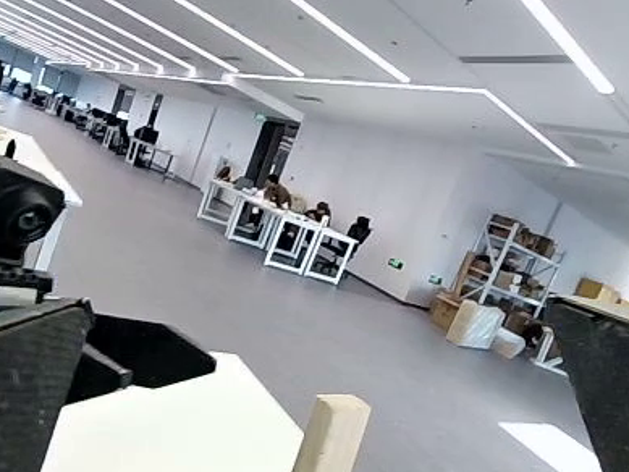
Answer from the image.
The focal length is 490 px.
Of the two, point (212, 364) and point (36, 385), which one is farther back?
Point (212, 364)
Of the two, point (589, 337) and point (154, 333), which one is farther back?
Point (154, 333)
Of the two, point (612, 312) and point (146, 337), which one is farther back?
Point (146, 337)
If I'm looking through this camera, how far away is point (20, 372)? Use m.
0.073 meters
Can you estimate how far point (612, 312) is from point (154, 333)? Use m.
0.191 meters
